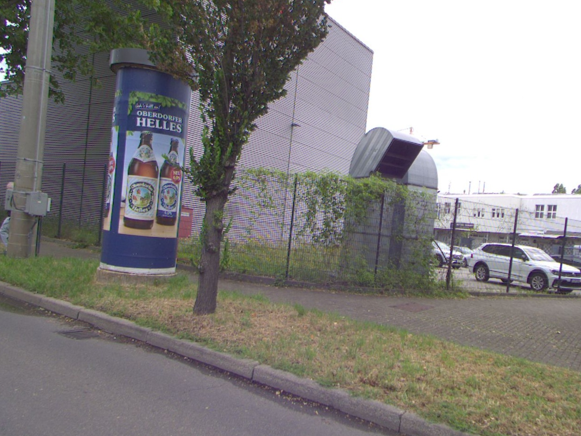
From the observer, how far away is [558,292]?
14602 millimetres

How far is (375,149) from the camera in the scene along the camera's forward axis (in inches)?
498

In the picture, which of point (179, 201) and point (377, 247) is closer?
point (179, 201)

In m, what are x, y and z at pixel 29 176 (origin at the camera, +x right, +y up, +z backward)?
(-5.79, 0.88, -11.41)

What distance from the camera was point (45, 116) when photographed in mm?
11629

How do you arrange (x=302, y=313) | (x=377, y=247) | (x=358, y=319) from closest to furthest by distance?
(x=302, y=313) < (x=358, y=319) < (x=377, y=247)

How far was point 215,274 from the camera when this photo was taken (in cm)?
662

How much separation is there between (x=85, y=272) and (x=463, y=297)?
9.22 metres

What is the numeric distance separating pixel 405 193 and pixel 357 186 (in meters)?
1.25

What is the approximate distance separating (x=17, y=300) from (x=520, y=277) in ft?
51.4

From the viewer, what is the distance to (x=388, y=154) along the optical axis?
12.4 meters

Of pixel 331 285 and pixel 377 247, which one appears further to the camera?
pixel 377 247

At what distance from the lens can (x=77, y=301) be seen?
25.0 ft

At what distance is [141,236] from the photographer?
29.6 ft

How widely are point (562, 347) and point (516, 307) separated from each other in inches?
181

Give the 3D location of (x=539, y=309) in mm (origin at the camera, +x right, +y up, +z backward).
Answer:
(6613, -2338, -11510)

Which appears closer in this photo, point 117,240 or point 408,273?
point 117,240

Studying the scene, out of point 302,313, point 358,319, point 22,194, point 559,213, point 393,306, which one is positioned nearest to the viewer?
point 302,313

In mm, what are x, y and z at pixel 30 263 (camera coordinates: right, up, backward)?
(-5313, -933, -10371)

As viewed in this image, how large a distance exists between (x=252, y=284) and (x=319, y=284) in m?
1.63

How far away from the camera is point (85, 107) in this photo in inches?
883

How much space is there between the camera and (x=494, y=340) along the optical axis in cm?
742

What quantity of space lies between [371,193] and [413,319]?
12.7ft
